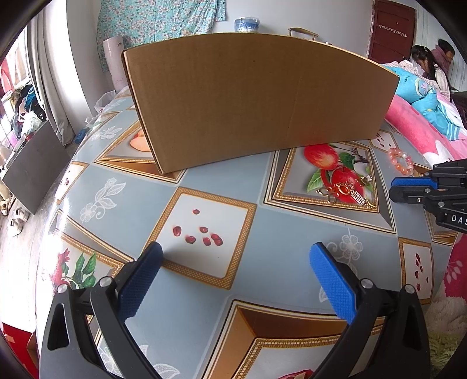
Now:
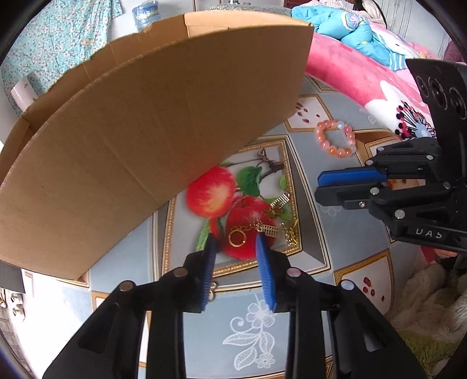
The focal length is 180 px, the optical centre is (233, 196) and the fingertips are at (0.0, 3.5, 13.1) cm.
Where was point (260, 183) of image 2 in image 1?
[354, 164]
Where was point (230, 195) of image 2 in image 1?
[335, 162]
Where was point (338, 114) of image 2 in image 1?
[403, 149]
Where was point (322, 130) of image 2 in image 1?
[392, 153]
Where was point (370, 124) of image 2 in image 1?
[424, 163]
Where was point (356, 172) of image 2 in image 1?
[417, 179]
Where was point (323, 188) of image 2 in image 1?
[395, 187]
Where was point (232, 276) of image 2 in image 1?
[333, 209]
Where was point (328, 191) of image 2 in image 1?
[397, 189]
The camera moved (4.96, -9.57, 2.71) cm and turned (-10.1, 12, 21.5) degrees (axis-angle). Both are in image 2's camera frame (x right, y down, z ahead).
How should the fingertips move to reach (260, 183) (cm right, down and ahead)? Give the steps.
Match in image 1: (354, 164)
Lens distortion: too large to triangulate
Depth ≈ 14.9 cm
Right of the camera = (x − centre x) × depth / focal length = (260 − 233) × 14.9 / 180 = 2.2 cm
Down from the camera = (y − centre y) × depth / focal length = (183 − 196) × 14.9 / 180 = -1.1 cm
From the fingertips = (right, down, depth) − fingertips = (2.2, -1.1, 14.9) − (0.0, 3.5, 13.1) = (2.2, -4.6, 1.8) cm
Between the fingers? no
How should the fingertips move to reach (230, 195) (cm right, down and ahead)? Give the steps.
Match in image 1: (335, 162)
Lens distortion: too large to triangulate
Depth ≈ 14.5 cm
Right of the camera = (x − centre x) × depth / focal length = (230 − 233) × 14.5 / 180 = -0.2 cm
Down from the camera = (y − centre y) × depth / focal length = (195 − 196) × 14.5 / 180 = -0.1 cm
From the fingertips = (right, down, depth) − fingertips = (-0.2, -0.1, 14.5) − (0.0, 3.5, 13.1) = (-0.2, -3.6, 1.4) cm
Between the fingers? no
